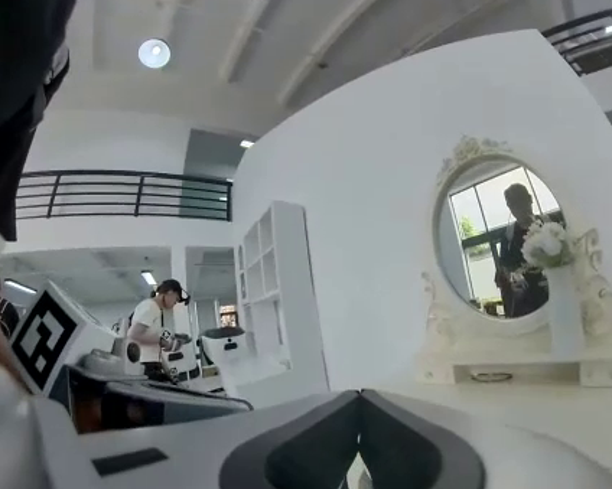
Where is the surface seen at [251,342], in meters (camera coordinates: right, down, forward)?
(-0.543, 0.897, 1.960)

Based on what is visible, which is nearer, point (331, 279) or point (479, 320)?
point (479, 320)

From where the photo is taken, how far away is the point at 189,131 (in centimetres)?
419.6

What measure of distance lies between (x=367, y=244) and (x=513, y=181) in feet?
2.231

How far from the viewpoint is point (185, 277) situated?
3292 mm

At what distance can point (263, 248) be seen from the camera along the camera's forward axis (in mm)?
1667

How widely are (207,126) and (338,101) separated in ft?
12.317

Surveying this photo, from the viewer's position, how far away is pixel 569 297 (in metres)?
0.280

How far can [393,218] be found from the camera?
35.80 inches

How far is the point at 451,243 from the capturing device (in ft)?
2.219

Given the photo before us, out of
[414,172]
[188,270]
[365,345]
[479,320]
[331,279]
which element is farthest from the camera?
[188,270]

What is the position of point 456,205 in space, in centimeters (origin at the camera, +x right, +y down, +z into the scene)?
(52.9, -16.4, 67.0)

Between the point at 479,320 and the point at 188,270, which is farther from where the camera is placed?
the point at 188,270

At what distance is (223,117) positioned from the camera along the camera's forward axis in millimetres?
4356

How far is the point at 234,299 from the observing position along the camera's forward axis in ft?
12.710

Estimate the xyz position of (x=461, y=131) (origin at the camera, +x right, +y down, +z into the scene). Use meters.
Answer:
(0.540, -0.453, 0.657)

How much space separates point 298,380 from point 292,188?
4.614ft

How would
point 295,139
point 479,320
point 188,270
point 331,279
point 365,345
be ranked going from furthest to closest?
point 188,270, point 295,139, point 331,279, point 365,345, point 479,320

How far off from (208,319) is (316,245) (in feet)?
9.863

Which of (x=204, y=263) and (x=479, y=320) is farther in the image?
(x=204, y=263)

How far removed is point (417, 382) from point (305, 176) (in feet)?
4.892

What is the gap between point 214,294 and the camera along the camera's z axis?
3.763 metres

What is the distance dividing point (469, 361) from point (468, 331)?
108 mm
